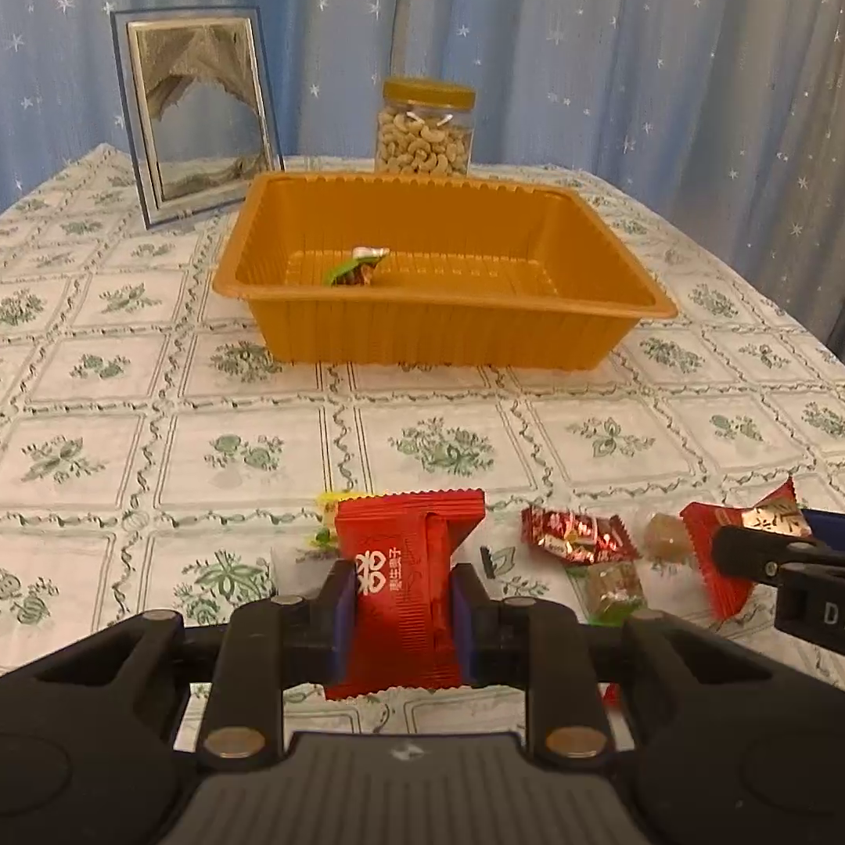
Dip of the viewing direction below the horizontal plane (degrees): 40
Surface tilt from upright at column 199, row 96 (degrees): 17
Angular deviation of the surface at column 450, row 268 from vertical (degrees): 86
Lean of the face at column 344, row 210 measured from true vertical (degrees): 12
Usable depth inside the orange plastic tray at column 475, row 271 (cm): 6.1
